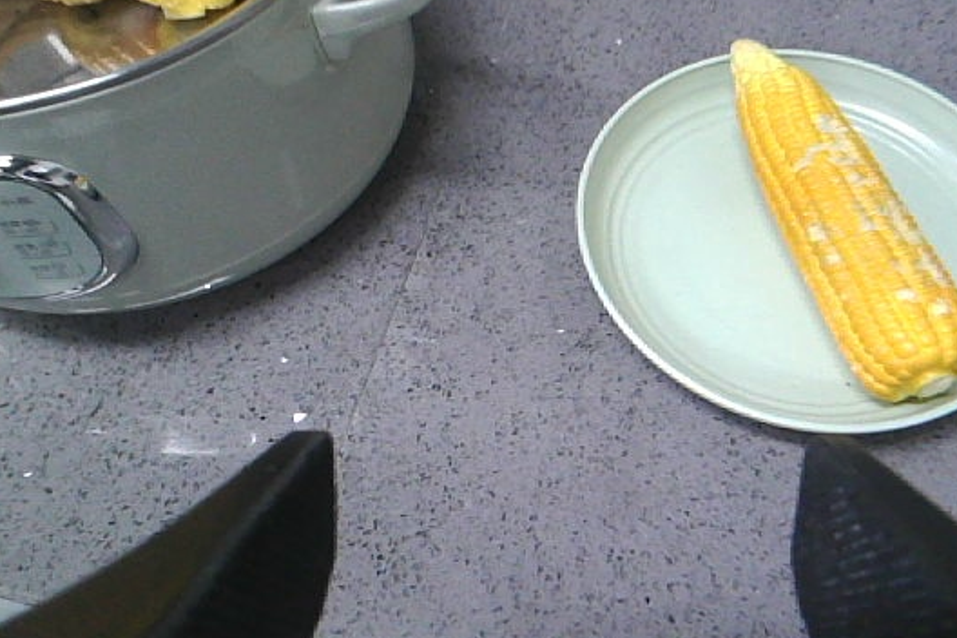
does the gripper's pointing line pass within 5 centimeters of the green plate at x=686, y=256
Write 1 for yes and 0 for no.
0

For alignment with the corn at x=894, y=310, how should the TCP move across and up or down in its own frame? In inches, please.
4.6 inches right and 2.3 inches down.

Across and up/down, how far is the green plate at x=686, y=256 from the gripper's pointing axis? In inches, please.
2.0 inches right and 2.4 inches down.

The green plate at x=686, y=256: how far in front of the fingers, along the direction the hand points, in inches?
10.5 inches.

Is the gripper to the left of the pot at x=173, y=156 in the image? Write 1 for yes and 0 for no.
0

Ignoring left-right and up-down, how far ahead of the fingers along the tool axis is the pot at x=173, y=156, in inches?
7.7 inches.

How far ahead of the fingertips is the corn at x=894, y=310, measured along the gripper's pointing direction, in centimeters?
20.0 centimeters.

